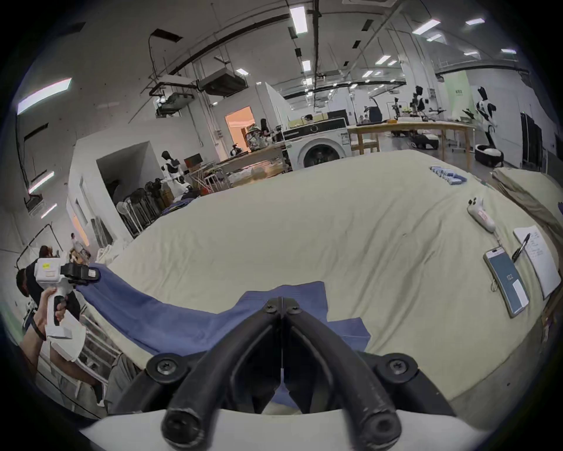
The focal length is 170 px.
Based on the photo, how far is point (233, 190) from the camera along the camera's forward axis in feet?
3.638

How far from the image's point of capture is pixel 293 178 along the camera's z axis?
2.989ft

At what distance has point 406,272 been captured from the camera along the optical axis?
232 millimetres

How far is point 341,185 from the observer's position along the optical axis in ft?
2.077

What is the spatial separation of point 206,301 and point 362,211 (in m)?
0.461

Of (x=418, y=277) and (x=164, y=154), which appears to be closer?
(x=418, y=277)

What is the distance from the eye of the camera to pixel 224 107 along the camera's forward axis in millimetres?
5301

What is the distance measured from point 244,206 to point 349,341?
2.232ft

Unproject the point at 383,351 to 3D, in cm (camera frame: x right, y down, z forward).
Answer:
(13.5, 16.6, 15.1)

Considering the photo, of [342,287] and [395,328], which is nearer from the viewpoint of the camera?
[395,328]

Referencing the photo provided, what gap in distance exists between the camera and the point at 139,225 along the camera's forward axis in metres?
3.478

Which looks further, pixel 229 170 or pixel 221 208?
pixel 229 170

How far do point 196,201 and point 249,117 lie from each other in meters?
6.056

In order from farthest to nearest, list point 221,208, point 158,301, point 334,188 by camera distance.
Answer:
point 221,208 > point 334,188 > point 158,301

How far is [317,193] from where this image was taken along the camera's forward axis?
25.01 inches

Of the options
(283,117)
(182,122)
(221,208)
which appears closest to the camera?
(221,208)

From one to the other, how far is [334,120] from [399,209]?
49.19 inches

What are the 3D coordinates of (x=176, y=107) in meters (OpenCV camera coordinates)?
(-3.855, -4.304, 4.284)

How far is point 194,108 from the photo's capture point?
4773 millimetres

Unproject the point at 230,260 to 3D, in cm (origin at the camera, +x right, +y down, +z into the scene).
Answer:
(-13.9, 9.4, 43.2)

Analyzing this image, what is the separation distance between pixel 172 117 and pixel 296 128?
19.391 feet

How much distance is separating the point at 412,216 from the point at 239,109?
22.965 ft

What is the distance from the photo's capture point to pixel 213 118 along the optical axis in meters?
5.405
